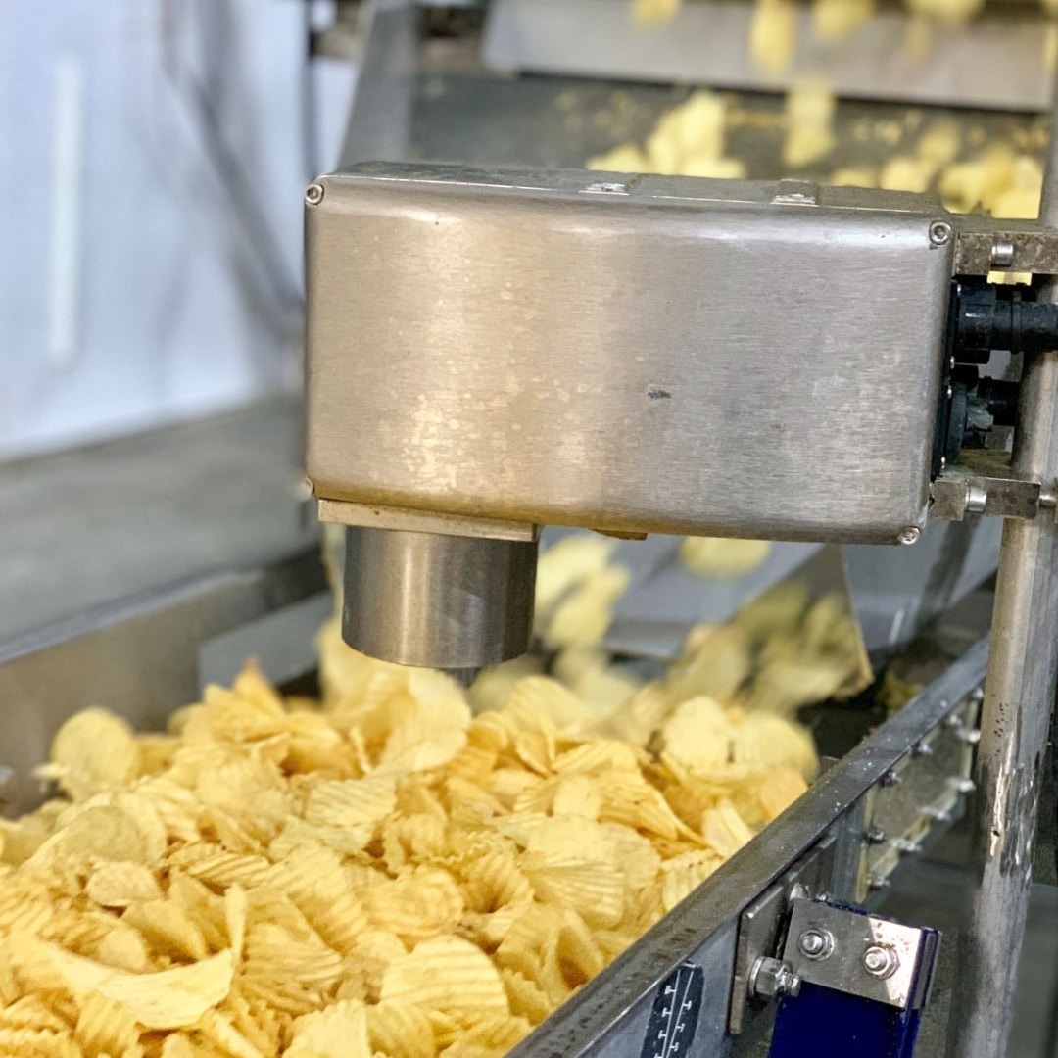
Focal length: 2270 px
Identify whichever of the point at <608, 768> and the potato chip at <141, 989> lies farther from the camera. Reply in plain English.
The point at <608, 768> is more distant.

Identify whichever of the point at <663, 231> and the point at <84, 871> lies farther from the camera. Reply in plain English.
The point at <84, 871> is more distant.

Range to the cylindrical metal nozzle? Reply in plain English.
Its depth is about 100.4cm.

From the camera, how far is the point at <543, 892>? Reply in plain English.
108.9cm.

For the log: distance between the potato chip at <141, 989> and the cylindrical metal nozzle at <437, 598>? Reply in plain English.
Approximately 21.3cm.

